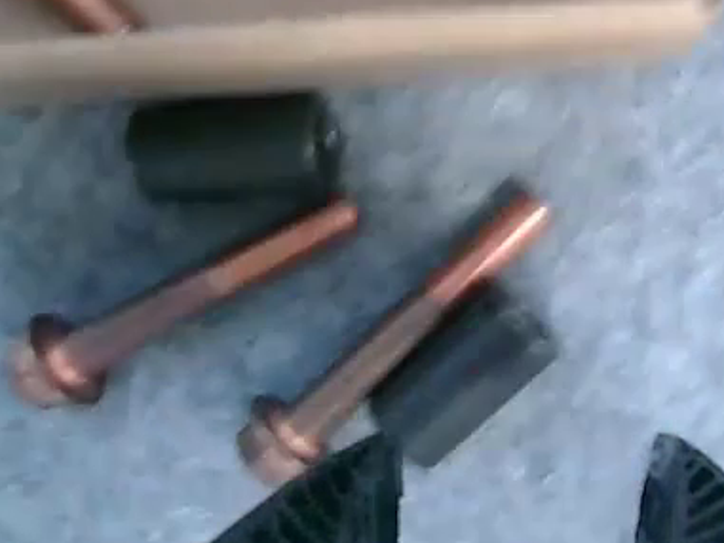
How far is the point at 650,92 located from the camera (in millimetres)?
150

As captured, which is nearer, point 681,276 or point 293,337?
point 681,276

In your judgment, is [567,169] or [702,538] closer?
[702,538]

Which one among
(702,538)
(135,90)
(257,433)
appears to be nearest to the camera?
(702,538)

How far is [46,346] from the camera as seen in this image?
0.573ft

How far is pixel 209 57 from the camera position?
115 mm

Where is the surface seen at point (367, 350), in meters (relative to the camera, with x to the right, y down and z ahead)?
(0.001, 0.015, 0.163)

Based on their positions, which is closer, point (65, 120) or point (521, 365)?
point (521, 365)

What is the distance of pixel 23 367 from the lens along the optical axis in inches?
6.88

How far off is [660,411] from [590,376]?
0.015 metres

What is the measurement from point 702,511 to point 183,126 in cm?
10.8

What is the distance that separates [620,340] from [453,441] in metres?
0.037

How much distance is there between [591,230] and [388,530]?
0.232ft

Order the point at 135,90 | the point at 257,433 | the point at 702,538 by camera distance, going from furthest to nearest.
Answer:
the point at 257,433
the point at 135,90
the point at 702,538

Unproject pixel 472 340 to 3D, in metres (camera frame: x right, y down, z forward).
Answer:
(0.020, 0.013, 0.154)

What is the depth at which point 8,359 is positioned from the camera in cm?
19.1

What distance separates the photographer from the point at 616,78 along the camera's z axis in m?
0.151

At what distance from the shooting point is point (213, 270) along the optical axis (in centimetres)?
16.8

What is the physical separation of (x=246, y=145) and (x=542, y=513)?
9.1cm

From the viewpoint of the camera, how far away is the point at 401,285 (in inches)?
6.59

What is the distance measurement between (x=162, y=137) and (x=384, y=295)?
5.0 centimetres

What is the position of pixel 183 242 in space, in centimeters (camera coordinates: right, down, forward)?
(-3.5, -0.6, 17.7)

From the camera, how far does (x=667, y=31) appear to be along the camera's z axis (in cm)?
10.1
